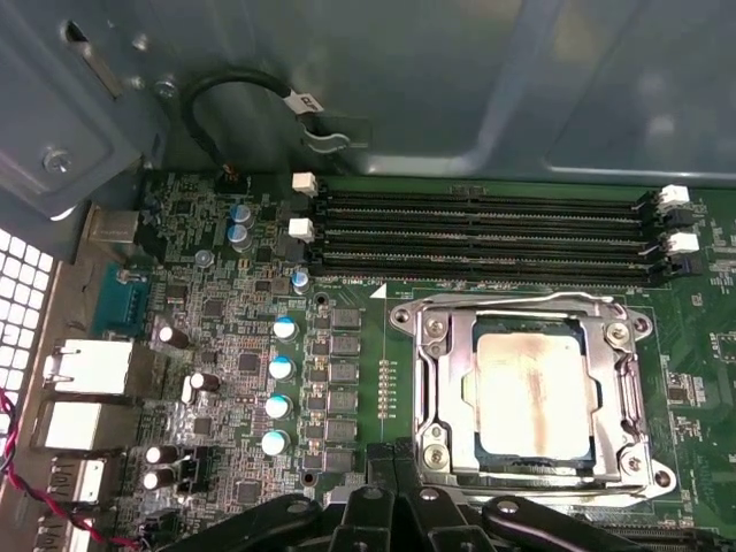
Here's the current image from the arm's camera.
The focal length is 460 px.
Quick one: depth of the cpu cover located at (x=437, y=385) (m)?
0.17 m
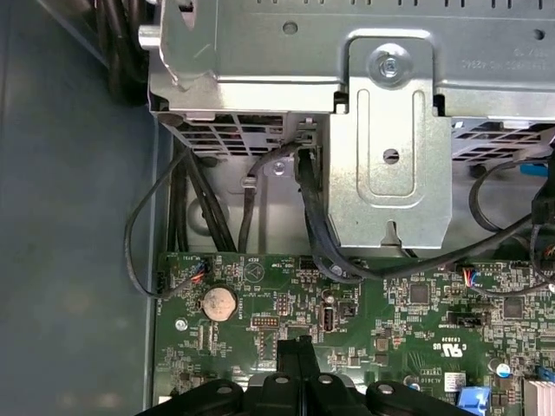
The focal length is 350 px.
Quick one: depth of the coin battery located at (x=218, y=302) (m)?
0.21 m
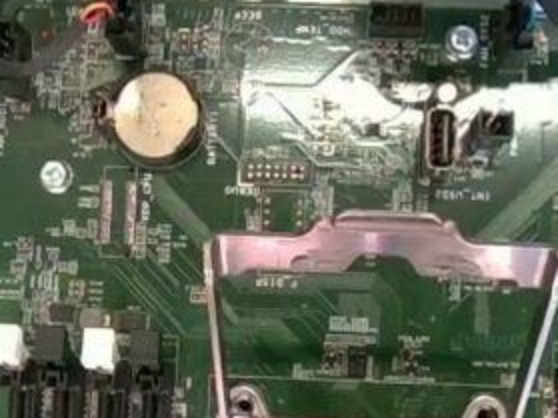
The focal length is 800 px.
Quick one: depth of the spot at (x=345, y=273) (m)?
0.18 m
